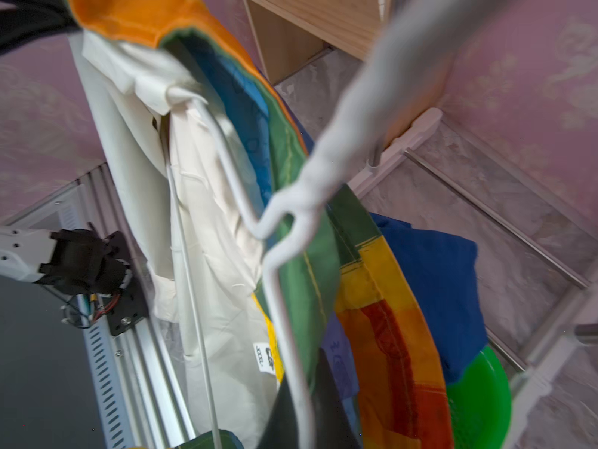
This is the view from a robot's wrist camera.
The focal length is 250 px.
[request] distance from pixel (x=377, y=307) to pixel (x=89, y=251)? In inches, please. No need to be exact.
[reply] 18 in
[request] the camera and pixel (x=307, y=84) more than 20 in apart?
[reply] yes
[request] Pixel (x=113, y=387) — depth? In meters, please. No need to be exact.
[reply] 0.44 m
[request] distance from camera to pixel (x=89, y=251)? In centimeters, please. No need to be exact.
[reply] 41 cm
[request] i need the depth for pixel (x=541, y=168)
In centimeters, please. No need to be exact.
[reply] 47 cm
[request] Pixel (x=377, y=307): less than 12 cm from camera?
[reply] no
